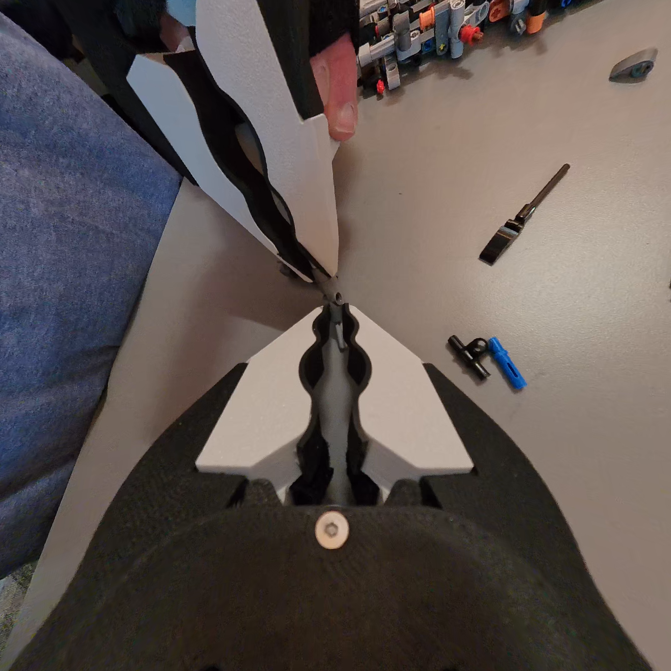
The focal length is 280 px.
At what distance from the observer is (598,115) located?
0.462 feet

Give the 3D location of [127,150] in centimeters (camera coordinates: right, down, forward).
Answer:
(-16.5, -14.6, 22.3)

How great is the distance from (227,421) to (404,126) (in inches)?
8.20

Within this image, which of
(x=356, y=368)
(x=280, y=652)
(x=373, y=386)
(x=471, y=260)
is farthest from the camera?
(x=471, y=260)

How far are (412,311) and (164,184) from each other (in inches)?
9.91

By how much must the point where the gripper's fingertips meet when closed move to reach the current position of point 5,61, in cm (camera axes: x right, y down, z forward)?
(-18.8, -14.1, 0.8)

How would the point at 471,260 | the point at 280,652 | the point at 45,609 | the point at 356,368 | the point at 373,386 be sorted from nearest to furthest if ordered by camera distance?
the point at 280,652
the point at 373,386
the point at 356,368
the point at 471,260
the point at 45,609

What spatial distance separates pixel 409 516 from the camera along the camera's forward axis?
0.169 feet

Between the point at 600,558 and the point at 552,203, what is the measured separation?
0.490 feet

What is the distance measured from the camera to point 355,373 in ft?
0.36

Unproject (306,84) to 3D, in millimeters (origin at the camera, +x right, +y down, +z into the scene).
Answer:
(-9, -76, 85)

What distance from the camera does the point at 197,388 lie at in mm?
191

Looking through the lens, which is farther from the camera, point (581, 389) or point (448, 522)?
point (581, 389)

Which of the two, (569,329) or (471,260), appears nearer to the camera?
(569,329)

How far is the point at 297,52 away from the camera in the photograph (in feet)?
0.26

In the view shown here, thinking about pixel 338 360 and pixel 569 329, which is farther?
pixel 338 360

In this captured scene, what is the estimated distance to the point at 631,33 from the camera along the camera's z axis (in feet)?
0.48

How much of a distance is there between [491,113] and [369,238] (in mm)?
99

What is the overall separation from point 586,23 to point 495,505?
25.4cm

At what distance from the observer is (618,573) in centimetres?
9.7

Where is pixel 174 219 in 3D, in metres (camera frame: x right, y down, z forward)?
(-0.144, -0.104, 0.253)

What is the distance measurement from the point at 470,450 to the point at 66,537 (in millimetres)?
279

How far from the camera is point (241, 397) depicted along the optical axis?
3.16 inches

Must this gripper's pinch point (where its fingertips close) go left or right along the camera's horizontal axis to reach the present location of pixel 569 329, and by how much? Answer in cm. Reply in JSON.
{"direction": "right", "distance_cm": 10.1}

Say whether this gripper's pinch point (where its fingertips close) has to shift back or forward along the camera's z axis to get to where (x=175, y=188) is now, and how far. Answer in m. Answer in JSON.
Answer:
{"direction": "forward", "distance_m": 0.111}

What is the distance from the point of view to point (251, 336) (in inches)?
7.30

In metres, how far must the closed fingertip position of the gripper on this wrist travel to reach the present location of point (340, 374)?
0.04
